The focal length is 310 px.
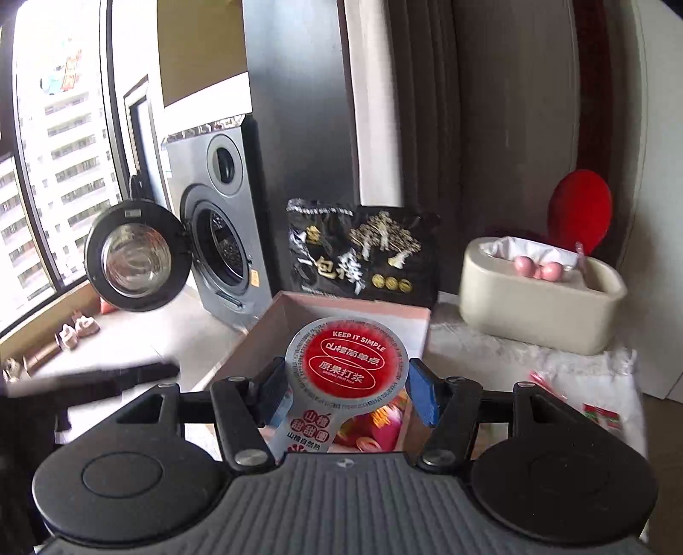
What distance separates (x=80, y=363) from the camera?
1.165m

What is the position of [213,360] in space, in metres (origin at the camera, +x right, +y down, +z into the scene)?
(-0.541, 0.294, 1.206)

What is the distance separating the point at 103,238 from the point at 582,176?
1.575 metres

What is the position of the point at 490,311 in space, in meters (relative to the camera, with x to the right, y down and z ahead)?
(0.192, 0.030, 0.388)

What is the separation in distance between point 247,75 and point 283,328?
2.298 ft

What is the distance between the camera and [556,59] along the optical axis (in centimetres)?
46.9

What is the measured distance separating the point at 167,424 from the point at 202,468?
2.0 centimetres

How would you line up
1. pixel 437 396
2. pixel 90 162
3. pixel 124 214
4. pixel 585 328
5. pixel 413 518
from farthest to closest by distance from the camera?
pixel 90 162
pixel 124 214
pixel 585 328
pixel 437 396
pixel 413 518

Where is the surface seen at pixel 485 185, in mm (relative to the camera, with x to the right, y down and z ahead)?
(354, -261, 718)

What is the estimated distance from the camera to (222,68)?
31.34 inches

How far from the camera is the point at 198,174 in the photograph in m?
0.935

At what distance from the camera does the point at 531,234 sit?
0.676 meters

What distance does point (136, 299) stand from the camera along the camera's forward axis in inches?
45.62

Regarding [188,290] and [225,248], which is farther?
[188,290]

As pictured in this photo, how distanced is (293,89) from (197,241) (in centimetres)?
82.1

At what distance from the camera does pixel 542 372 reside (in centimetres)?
33.8

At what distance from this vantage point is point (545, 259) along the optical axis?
1.209 feet

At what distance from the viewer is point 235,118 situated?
2.412ft

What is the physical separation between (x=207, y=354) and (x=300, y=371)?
126.7cm

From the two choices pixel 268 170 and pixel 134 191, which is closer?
pixel 268 170

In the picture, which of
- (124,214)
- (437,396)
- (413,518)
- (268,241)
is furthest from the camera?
(124,214)

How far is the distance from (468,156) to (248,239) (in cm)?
66.5
